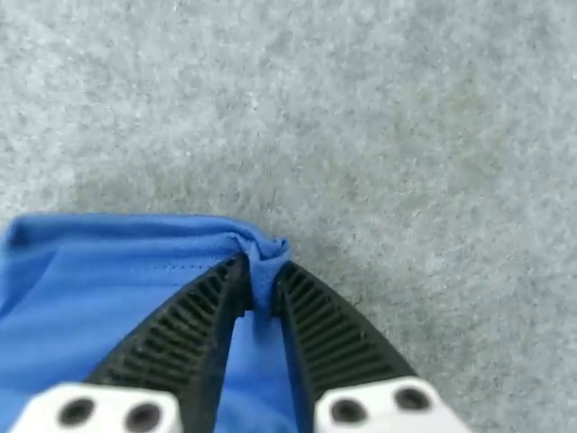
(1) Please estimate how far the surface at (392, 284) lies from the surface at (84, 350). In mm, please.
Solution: Close to 115 mm.
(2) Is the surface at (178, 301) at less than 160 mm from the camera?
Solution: yes
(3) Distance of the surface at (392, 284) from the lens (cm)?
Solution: The depth is 16.6 cm.
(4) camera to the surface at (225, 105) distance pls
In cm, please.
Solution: About 15.2 cm from the camera.
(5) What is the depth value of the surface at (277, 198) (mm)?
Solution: It's 158 mm away.
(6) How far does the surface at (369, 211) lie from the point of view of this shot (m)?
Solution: 0.161 m or so.
